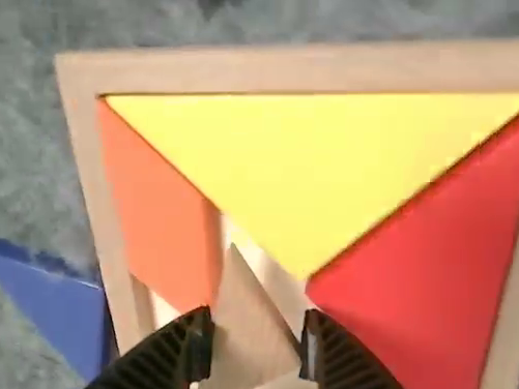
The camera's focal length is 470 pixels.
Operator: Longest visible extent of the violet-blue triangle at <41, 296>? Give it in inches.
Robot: ~2.1 in
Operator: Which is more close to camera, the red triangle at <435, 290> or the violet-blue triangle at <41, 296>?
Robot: the red triangle
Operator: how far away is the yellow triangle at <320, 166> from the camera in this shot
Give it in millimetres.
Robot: ~118 mm
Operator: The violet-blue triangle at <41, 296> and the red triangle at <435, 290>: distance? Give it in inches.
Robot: ~5.0 in
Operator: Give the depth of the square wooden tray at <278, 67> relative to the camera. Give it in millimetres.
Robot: ~110 mm
